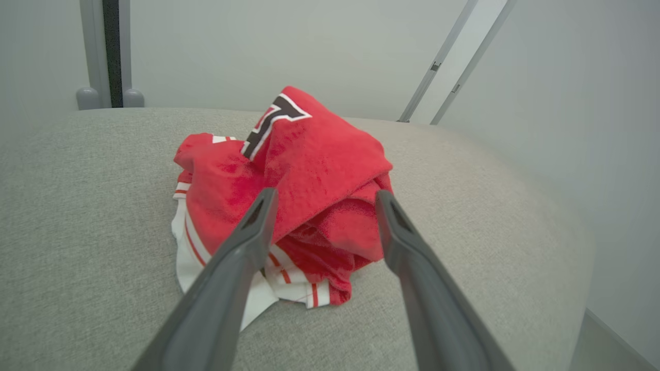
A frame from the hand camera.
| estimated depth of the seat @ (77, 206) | 19.0 cm. |
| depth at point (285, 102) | 14.7 cm. |
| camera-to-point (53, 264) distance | 15.5 cm. |
